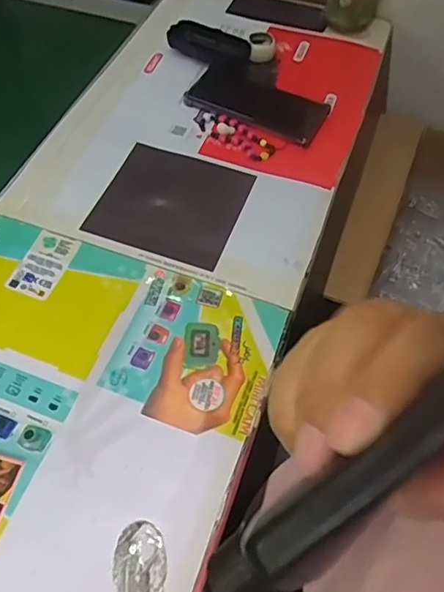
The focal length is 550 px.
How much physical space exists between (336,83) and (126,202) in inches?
12.05

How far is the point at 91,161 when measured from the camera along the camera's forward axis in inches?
23.88

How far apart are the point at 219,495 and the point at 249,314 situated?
0.520ft

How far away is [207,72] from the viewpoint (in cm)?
67.1

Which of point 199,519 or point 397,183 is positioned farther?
point 397,183

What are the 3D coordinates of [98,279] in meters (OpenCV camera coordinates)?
(-0.119, -0.016, 0.522)

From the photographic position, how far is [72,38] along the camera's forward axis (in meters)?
0.848

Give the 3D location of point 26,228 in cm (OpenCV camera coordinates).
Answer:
(-19.9, -6.8, 54.8)

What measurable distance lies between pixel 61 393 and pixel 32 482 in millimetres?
73

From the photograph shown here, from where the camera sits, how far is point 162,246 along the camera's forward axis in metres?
0.544

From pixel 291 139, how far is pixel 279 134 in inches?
0.60

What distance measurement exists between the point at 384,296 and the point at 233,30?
0.431m

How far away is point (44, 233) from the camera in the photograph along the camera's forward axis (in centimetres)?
54.5

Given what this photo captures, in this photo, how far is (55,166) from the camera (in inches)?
23.47

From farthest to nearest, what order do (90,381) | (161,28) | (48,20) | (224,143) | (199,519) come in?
(48,20) → (161,28) → (224,143) → (90,381) → (199,519)

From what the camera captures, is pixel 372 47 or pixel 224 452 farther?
pixel 372 47

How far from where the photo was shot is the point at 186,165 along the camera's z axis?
60.1 cm

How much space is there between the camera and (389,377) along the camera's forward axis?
0.154m

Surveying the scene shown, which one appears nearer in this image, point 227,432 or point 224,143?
point 227,432

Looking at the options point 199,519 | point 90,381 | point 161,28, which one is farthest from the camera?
point 161,28

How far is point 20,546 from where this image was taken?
1.307 feet

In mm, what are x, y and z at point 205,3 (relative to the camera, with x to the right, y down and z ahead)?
(-23, -411, 748)

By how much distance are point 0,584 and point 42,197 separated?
36.7 cm
